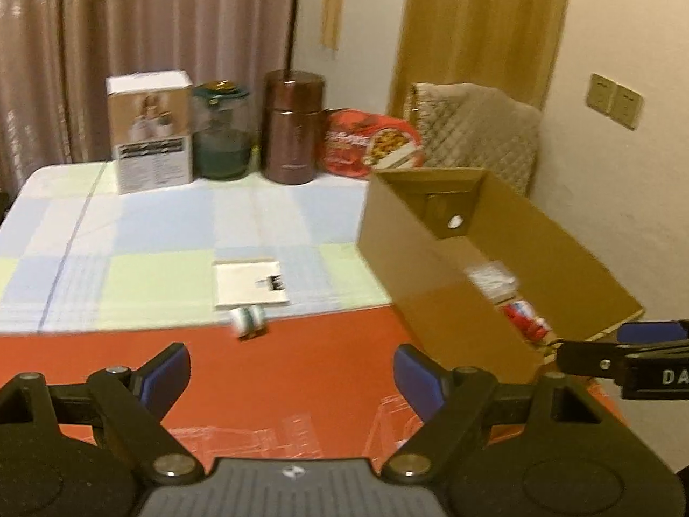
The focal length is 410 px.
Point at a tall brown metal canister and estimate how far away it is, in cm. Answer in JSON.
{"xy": [294, 125], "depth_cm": 66.3}
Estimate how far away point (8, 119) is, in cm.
124.7
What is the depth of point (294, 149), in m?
0.688
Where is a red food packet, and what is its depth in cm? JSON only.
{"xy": [370, 141], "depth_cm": 73.0}
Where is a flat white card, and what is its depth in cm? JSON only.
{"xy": [251, 282], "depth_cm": 50.5}
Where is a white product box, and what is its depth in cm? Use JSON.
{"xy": [150, 131], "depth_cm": 59.9}
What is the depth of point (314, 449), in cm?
33.3
